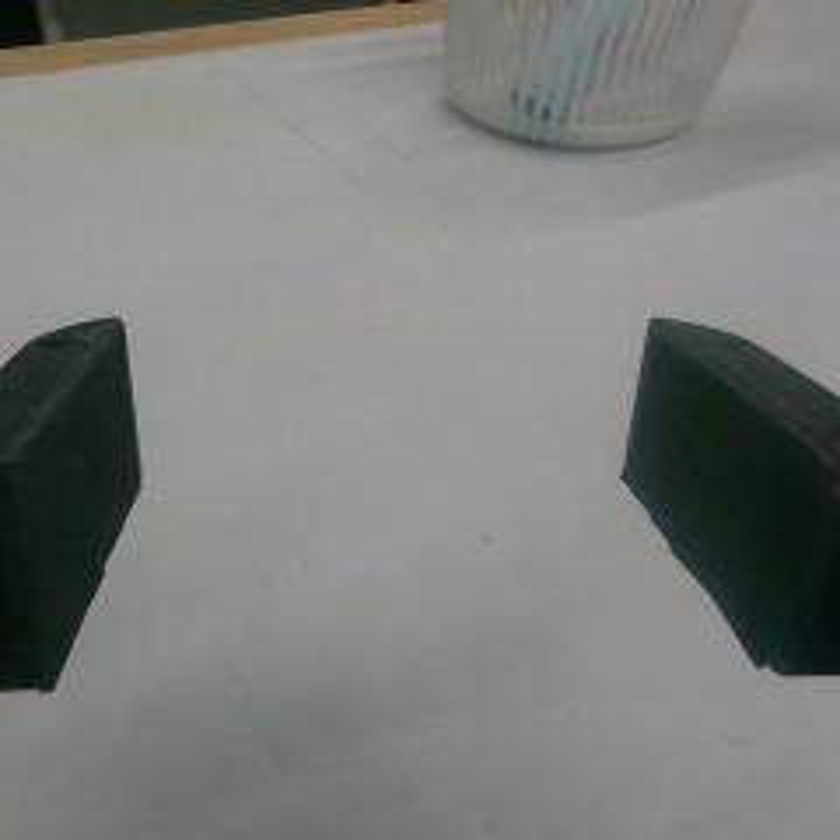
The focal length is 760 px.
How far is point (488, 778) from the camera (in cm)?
13.7
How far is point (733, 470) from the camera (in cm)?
9.0
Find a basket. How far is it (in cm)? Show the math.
Location: (600, 68)
Edges: (442, 75), (719, 75)
Size in pixels = 719 − 442 = 277 px
Actual size ≈ 11.9 cm
Distance from the camera = focal length × actual size / size in pixels = 760 × 11.9 / 277 = 32.6 cm
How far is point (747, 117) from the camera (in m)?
0.378
